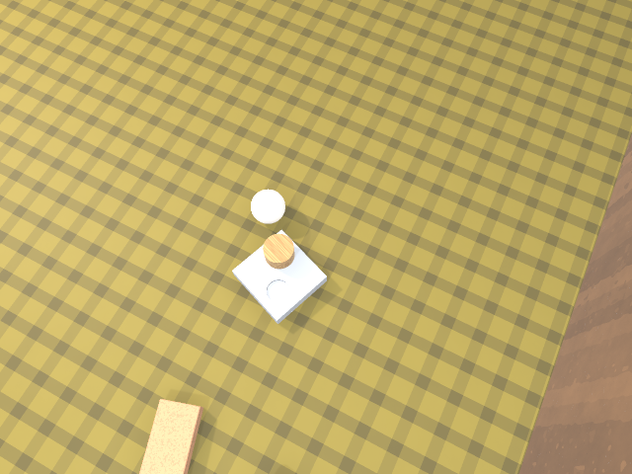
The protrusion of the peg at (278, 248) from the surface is 0.023 m.
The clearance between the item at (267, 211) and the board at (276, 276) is 0.013 m.
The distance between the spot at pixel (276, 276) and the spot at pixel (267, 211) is 0.079 m.
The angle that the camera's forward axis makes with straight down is 22°.
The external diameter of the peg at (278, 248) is 0.036 m.
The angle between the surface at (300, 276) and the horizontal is 0°.
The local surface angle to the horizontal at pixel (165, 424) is 0°.
